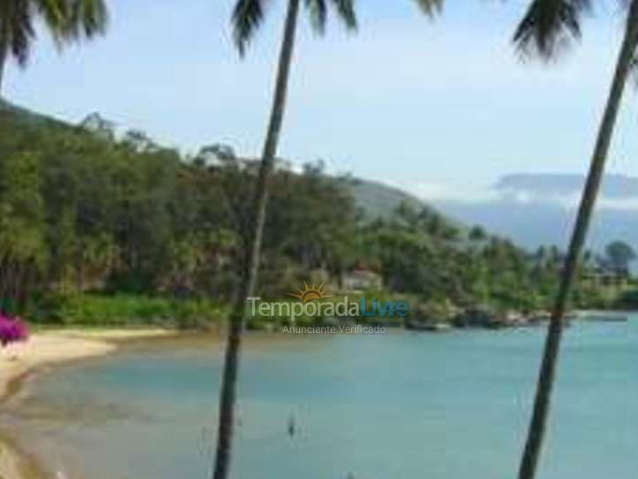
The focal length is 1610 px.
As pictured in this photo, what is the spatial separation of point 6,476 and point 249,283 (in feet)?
65.3

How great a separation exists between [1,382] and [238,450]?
21542 millimetres

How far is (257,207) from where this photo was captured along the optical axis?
67.9 feet

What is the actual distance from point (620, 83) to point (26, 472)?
25757 mm

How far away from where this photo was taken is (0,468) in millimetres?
39556

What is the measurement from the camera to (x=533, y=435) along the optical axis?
1931 centimetres

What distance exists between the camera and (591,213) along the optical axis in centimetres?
2067

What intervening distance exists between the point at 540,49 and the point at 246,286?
4700 millimetres

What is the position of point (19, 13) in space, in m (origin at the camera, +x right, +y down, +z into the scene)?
(-4.64, -3.49, 25.04)

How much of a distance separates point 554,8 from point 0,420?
40.4 metres

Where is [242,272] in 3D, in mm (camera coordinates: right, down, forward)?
(-972, 419, 20615)

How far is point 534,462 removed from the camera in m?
19.2

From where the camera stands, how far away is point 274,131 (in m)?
21.1

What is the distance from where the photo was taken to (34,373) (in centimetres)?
7835

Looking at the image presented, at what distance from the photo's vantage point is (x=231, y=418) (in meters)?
20.4

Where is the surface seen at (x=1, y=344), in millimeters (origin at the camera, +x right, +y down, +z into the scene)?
(-2096, 695, 10650)

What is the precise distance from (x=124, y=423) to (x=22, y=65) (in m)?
33.6

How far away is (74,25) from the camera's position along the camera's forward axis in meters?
25.8
